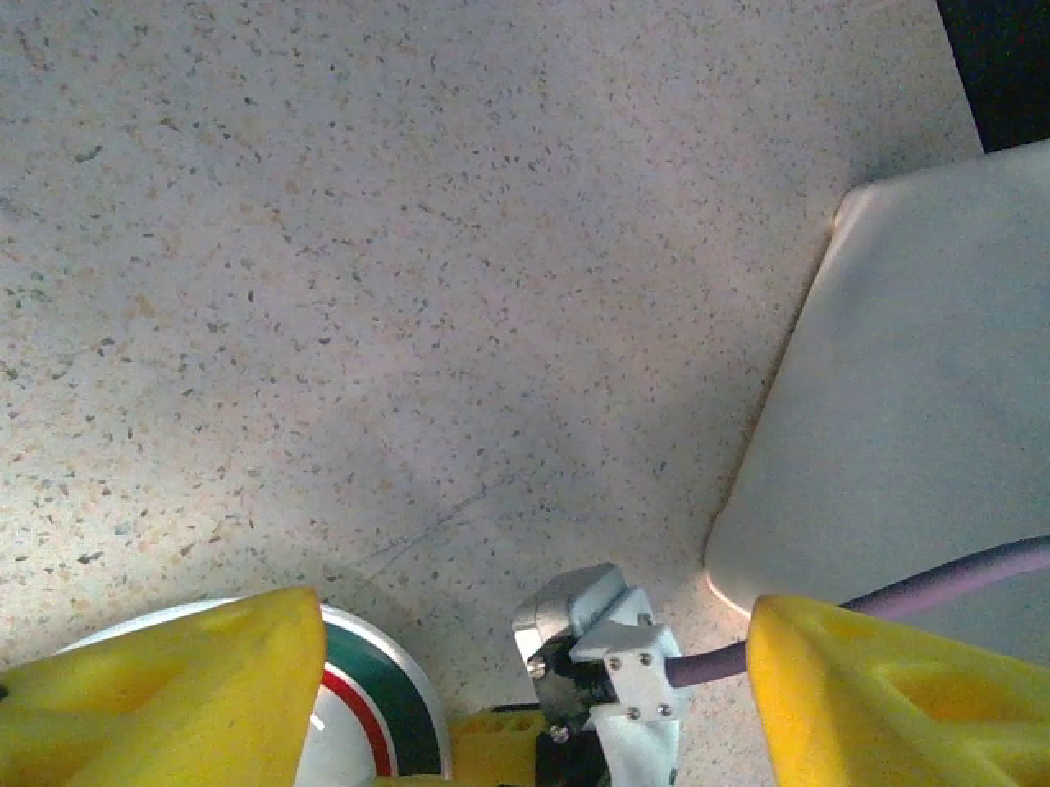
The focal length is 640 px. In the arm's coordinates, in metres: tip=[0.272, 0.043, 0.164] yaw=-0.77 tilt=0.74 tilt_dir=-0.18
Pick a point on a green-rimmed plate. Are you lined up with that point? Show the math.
Green-rimmed plate: pixel (378, 722)
Spot straight below the gripper: (264, 460)
Gap right in the image ≈ 0.035 m
Gap up in the image ≈ -0.105 m
Image right, in the arm's axes = (cos(yaw), sin(yaw)) = (cos(-0.77), sin(-0.77)) = (0.718, -0.696)
Image up, in the arm's axes = (-sin(yaw), cos(yaw)) = (0.696, 0.718)
Move = gap right * image right + gap up * image up = 0.035 * (0.718, -0.696) + (-0.105) * (0.696, 0.718) = (-0.048, -0.100) m
Goal = tip + move = (0.272, 0.043) + (-0.048, -0.100) = (0.224, -0.057) m
Distance to move = sqrt((-0.048)^2 + (-0.100)^2) = 0.111 m
Lined up (within 0.02 m)? 0.111 >= 0.02, so no
